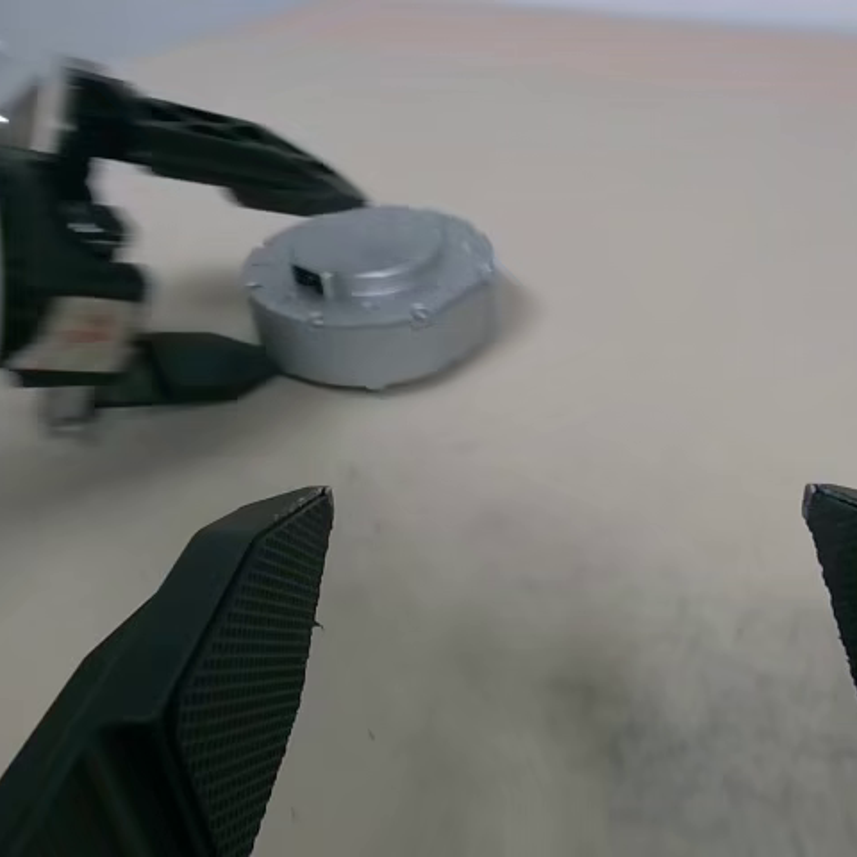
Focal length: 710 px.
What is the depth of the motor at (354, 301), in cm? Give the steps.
True span ≈ 9.1 cm
Opposite edges: (252, 322), (499, 273)
Span in the image = √((499 - 252)² + (322 - 273)²) = 252 px
Depth = focal length · true span / span in the image = 710 · 9.1 / 252 = 25.6 cm
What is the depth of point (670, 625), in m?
0.173
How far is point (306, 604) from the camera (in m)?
0.091
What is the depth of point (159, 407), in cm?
25.0
